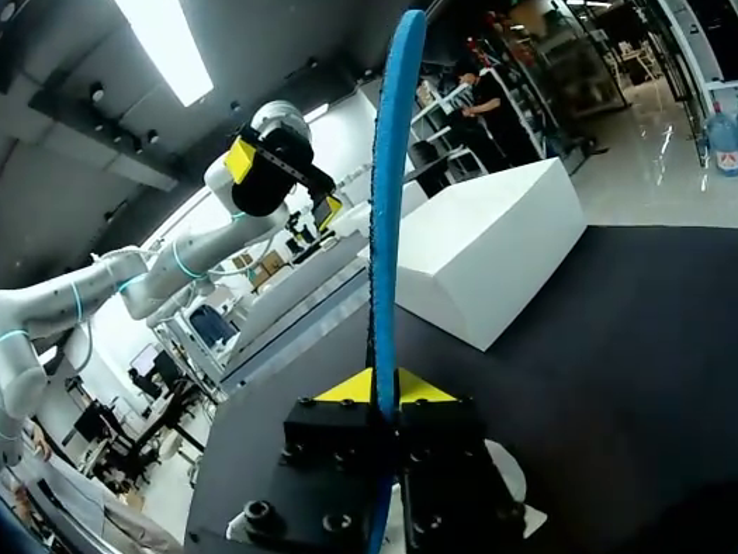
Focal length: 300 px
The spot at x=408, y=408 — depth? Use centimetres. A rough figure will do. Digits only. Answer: 9
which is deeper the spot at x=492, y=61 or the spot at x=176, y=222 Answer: spot at x=176, y=222
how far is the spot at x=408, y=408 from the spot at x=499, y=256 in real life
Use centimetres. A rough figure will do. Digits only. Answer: 32
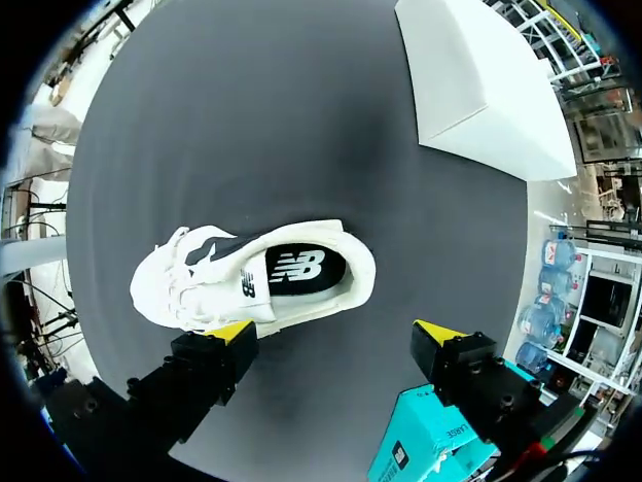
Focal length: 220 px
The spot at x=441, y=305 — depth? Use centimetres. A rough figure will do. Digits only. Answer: 28
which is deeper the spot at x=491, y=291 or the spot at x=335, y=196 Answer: spot at x=491, y=291
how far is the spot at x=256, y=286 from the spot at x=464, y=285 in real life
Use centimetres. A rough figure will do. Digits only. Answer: 31
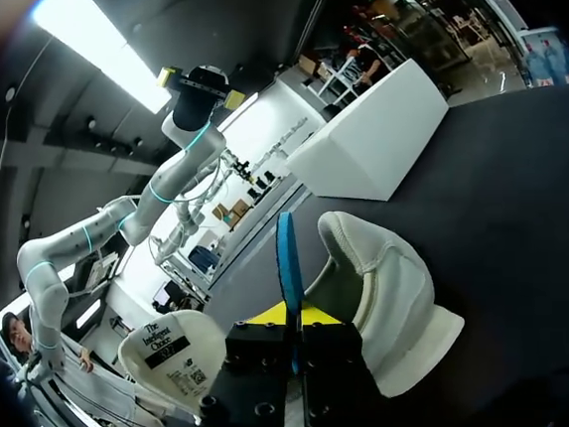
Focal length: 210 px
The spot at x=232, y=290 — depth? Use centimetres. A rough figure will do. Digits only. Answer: 66
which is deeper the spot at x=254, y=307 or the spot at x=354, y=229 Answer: spot at x=254, y=307
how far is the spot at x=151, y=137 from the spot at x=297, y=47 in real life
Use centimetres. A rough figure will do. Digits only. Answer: 374
